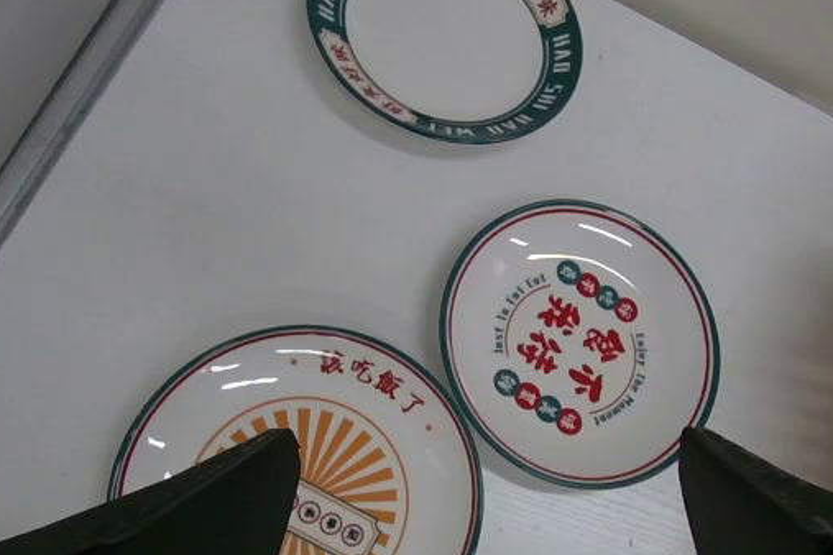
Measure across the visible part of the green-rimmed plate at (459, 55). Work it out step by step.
Physical size ≈ 18.8 cm
Edges: (324, 56), (580, 56)
Size in the image = 580 - 324 = 256 px
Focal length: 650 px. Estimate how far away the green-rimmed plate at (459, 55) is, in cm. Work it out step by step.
Distance = focal length × physical size / size in the image = 650 × 18.8 / 256 = 47.7 cm
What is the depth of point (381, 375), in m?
0.390
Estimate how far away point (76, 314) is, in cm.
36.3
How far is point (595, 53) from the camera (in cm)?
51.2
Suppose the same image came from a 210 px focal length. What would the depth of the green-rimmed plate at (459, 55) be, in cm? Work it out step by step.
Distance = focal length × physical size / size in the image = 210 × 18.8 / 256 = 15.4 cm
